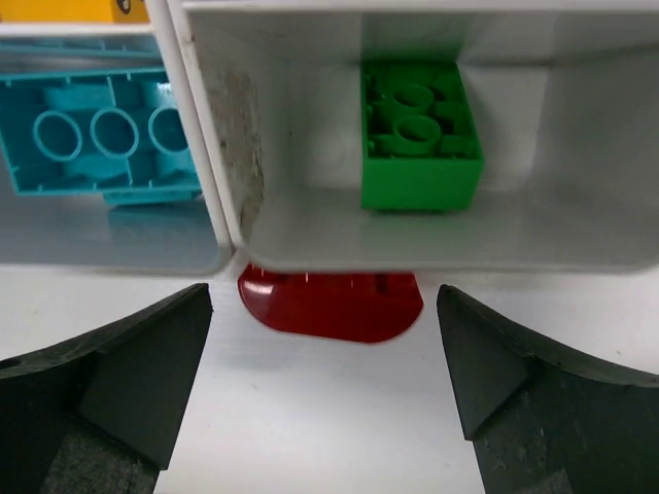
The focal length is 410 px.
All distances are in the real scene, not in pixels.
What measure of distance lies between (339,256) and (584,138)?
8.4 centimetres

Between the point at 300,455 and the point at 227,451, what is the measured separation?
0.037 meters

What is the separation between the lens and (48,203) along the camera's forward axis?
0.385 ft

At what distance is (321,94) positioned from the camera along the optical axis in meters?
0.139

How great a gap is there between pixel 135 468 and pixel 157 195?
7.1 cm

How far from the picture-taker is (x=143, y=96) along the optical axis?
0.110 metres

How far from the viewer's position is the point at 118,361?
0.291 feet

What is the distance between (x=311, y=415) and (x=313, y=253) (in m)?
0.126

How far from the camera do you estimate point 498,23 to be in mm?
63

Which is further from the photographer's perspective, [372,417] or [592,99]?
[372,417]

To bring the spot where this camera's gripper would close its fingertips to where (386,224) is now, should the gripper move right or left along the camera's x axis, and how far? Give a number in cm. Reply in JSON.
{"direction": "right", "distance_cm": 1.9}

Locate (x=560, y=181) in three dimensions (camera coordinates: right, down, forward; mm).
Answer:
(71, -20, 129)

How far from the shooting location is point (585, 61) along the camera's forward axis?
0.385 feet

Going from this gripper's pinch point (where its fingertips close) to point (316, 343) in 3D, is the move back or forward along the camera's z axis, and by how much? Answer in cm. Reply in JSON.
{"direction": "forward", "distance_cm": 2.7}

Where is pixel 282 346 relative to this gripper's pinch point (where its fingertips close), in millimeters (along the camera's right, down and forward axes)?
(-19, 26, 29)

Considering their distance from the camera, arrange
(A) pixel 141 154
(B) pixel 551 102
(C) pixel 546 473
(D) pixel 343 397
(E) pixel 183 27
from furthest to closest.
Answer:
(D) pixel 343 397
(B) pixel 551 102
(A) pixel 141 154
(C) pixel 546 473
(E) pixel 183 27

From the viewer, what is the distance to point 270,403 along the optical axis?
7.45 inches

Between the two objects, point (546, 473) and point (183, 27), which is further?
point (546, 473)

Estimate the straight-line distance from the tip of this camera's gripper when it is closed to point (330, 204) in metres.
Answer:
0.039

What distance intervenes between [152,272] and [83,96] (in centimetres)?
5.7

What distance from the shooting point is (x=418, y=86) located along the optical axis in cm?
12.4

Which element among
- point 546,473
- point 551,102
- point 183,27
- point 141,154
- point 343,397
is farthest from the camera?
point 343,397

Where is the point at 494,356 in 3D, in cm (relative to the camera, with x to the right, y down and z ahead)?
(3.7, 2.7, 9.5)

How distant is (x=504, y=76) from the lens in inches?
5.34

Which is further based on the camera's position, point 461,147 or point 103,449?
point 461,147

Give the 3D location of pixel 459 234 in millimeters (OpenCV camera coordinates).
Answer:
(32, -3, 106)

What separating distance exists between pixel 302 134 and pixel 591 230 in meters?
0.095
